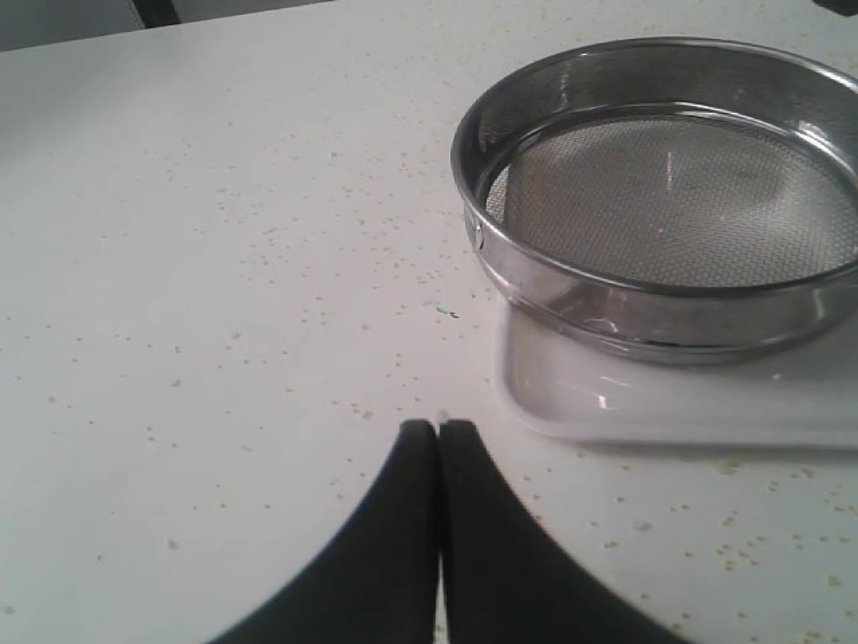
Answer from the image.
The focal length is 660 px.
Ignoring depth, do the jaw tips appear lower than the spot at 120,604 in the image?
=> No.
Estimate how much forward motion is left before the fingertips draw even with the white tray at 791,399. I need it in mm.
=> Around 131 mm forward.
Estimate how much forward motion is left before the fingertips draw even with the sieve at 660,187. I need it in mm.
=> Around 241 mm forward.
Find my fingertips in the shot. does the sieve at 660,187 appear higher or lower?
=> In the shot, the sieve at 660,187 appears higher than the fingertips.
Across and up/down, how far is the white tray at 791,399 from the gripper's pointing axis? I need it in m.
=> Shift 0.142 m right and 0.060 m down.
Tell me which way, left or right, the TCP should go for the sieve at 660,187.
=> right
